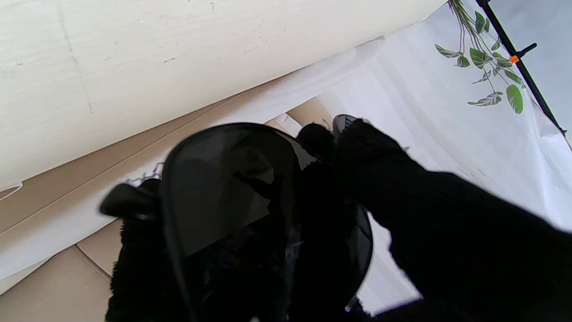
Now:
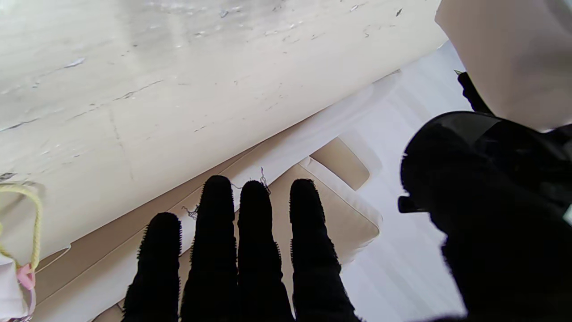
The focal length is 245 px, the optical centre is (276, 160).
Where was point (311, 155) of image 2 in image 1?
[287, 112]
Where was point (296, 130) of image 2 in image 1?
[275, 85]
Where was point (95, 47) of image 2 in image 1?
out of view
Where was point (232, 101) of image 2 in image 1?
[207, 31]
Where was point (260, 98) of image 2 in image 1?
[238, 34]
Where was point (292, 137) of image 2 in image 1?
[269, 93]
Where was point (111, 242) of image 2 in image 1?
[68, 184]
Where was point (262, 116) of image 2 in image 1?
[240, 59]
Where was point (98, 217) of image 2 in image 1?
[53, 153]
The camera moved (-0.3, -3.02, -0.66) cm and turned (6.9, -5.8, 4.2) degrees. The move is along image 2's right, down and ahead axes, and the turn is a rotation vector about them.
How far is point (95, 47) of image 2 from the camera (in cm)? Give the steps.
Same point in image 1: out of view, so can't triangulate
Estimated depth: about 13.1 cm
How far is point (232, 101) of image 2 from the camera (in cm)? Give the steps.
Same point in image 1: (207, 31)
Lens distortion: small
Corrected for the turn = (207, 31) rotated by (-6.9, 5.8, -4.2) degrees = (228, 73)
Parallax in y = 73 - 101 = -28 px
Pixels from centre = 73 - 160 = -87 px
Depth = (focal length * move down - pixels from centre * move ahead) / parallax = (245 * (-3.02) - (-87) * (-0.66)) / (-28) = (-739.9 - 57.42) / (-28) = -797.32 / (-28) = 28.5 cm
